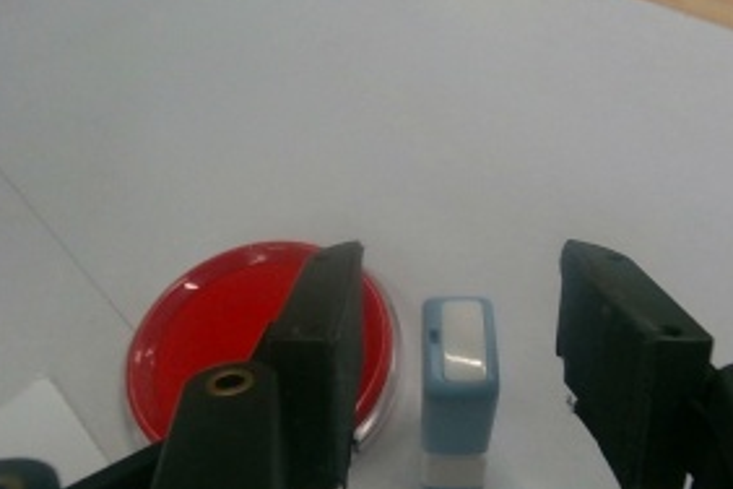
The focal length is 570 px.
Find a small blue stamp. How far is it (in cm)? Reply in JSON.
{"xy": [458, 396], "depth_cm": 10.3}
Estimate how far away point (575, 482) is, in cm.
14.6
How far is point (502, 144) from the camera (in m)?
0.233
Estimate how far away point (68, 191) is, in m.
0.227
